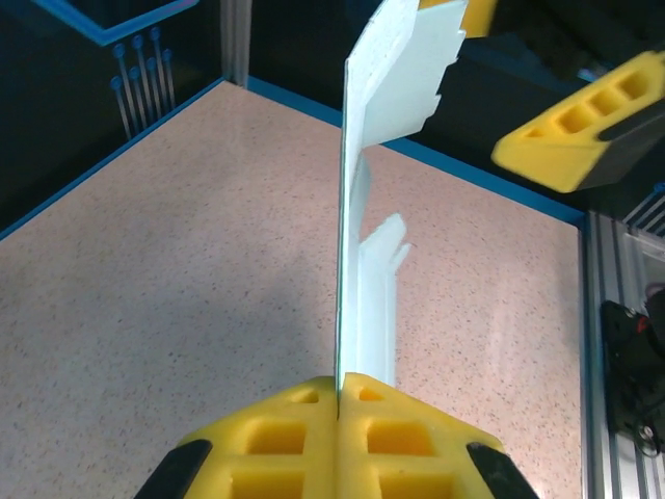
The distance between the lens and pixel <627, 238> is 69.5 cm.
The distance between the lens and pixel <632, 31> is 17.6 cm.
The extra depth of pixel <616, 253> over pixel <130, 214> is 13.5 cm.
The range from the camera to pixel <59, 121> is 50.8 cm.
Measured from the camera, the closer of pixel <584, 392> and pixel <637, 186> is pixel <584, 392>.
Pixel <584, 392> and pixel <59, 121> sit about 73.5 cm from each other.
